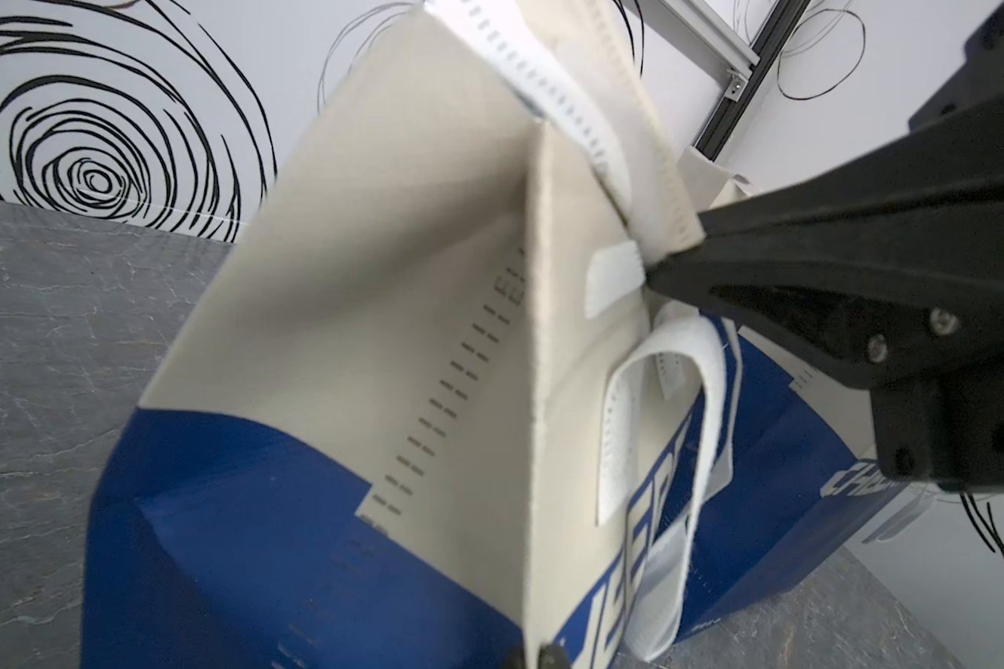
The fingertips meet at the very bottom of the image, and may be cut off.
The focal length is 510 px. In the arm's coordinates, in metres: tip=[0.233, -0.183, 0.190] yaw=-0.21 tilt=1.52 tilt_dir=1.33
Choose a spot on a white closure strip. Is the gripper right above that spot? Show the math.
White closure strip: pixel (472, 1)
Spot straight below the gripper: (531, 666)
Error right in the picture ~ -0.054 m
Error up in the picture ~ 0.038 m
Picture right, in the arm's axes = (cos(yaw), sin(yaw)) = (cos(-0.21), sin(-0.21)) = (0.978, -0.208)
Picture up, in the arm's axes = (-sin(yaw), cos(yaw)) = (0.208, 0.978)
Move = error right * picture right + error up * picture up = -0.054 * (0.978, -0.208) + 0.038 * (0.208, 0.978) = (-0.045, 0.048) m
Target = tip + move = (0.233, -0.183) + (-0.045, 0.048) = (0.188, -0.135) m
Length of the move = sqrt((-0.045)**2 + 0.048**2) = 0.066 m
Lined up (within 0.02 m)? 0.066 >= 0.02, so no
